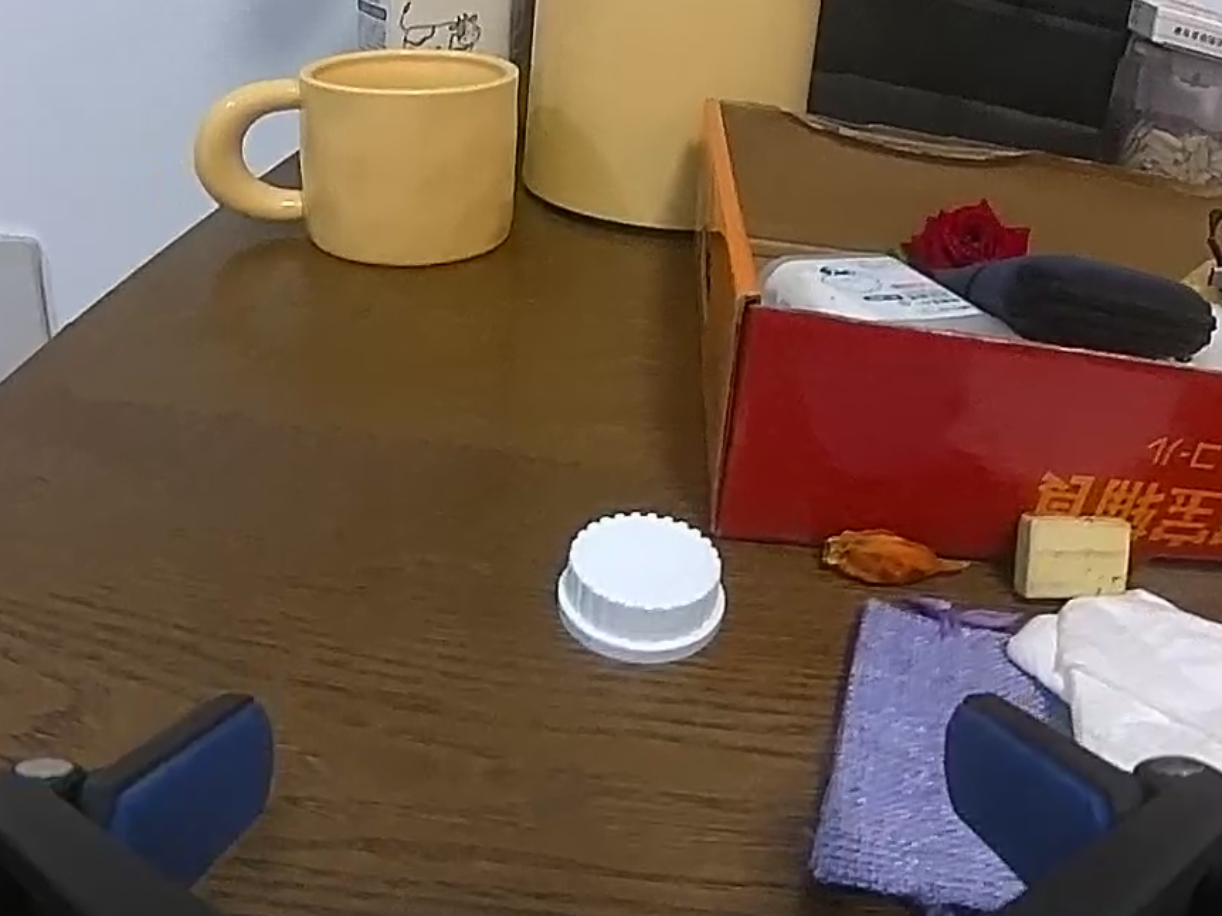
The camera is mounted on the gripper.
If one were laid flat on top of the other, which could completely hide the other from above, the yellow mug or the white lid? the yellow mug
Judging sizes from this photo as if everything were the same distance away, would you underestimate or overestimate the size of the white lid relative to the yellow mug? overestimate
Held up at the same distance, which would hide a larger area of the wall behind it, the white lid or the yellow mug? the yellow mug
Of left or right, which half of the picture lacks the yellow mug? right
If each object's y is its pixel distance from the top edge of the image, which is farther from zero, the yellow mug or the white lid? the white lid
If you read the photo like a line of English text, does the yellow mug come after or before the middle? before
